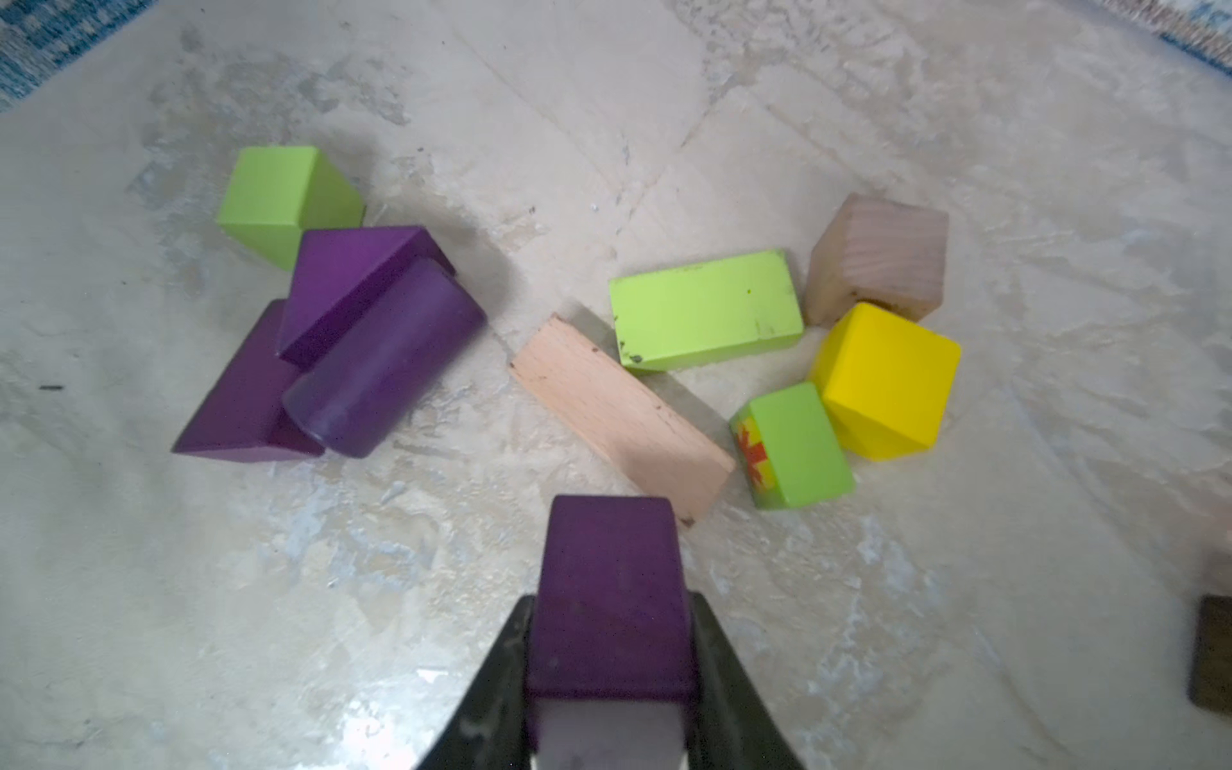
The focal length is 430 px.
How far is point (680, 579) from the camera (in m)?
0.088
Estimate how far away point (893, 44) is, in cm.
18.7
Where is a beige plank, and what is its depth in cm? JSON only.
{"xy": [621, 421], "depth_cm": 13.5}
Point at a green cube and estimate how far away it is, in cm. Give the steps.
Location: (286, 201)
Edge pixels: (242, 243), (329, 161)
Apparent span = sqrt((329 - 242)^2 + (243 - 161)^2) = 120 px
Physical span: about 4.0 cm
Distance = focal length * physical span / apparent span = 430 * 4.0 / 120 = 14.3 cm
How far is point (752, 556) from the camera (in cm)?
13.6
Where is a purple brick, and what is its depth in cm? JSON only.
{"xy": [610, 566], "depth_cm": 9.0}
